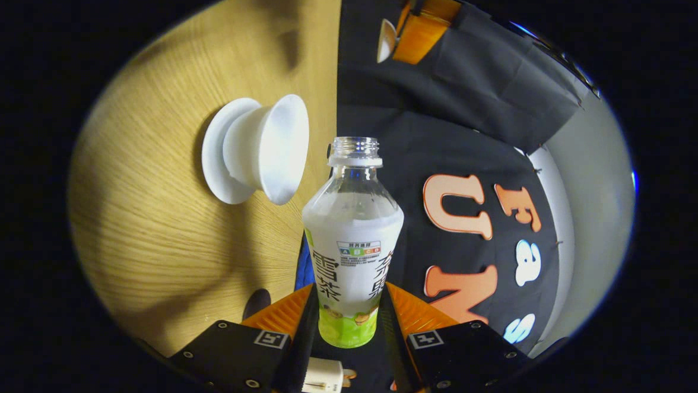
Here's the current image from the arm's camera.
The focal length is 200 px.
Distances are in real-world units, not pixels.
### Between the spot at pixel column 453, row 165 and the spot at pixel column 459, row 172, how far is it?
about 0.037 meters

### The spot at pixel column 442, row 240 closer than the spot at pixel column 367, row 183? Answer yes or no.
no

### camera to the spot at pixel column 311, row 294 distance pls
about 0.115 meters

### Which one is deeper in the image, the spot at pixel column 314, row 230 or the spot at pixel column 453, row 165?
the spot at pixel column 453, row 165

